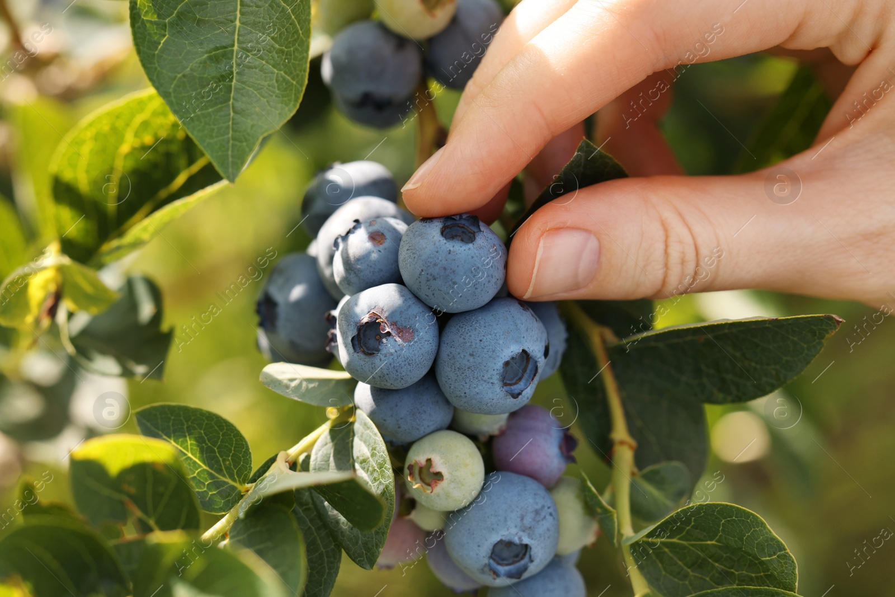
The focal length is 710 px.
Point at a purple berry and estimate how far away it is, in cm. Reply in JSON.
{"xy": [535, 446], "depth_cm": 10.7}
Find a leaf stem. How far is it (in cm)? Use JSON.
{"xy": [289, 460], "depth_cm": 9.9}
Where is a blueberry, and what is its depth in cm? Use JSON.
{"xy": [491, 357], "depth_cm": 9.2}
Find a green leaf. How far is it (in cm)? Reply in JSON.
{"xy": [721, 358], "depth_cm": 11.7}
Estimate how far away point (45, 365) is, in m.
0.161
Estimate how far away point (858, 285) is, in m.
0.123
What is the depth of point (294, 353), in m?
0.117
